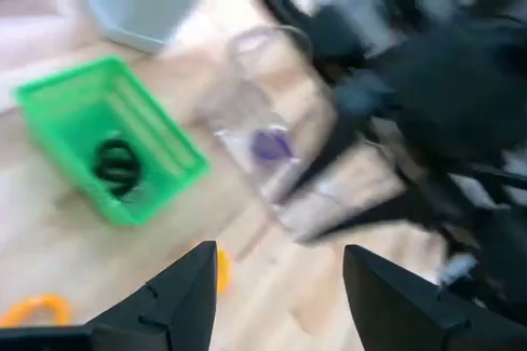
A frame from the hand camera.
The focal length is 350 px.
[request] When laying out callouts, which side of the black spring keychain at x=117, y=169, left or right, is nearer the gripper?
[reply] right
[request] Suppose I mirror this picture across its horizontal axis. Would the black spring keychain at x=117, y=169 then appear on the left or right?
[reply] left
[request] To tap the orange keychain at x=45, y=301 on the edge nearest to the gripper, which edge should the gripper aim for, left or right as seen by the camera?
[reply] right
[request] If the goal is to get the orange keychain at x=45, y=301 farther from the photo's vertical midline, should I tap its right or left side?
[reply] right
